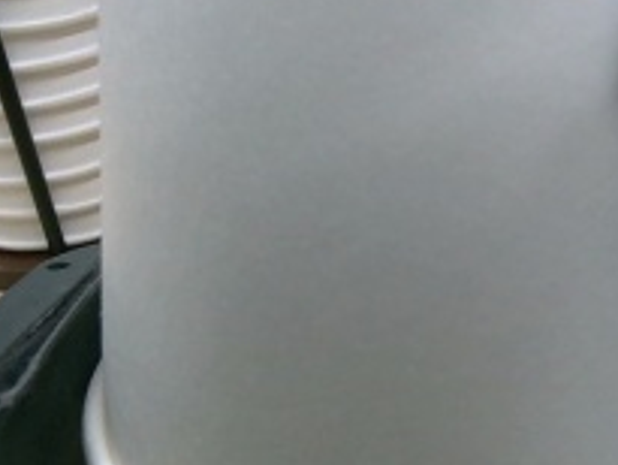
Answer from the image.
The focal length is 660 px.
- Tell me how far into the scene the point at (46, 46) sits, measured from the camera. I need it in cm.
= 23.7
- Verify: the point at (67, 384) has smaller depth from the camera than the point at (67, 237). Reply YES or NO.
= YES
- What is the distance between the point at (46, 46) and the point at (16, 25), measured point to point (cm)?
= 1.2
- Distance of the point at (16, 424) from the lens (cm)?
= 6.8
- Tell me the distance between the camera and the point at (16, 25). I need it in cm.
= 22.8
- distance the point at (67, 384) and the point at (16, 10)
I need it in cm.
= 19.0
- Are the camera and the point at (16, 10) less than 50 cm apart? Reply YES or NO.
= YES
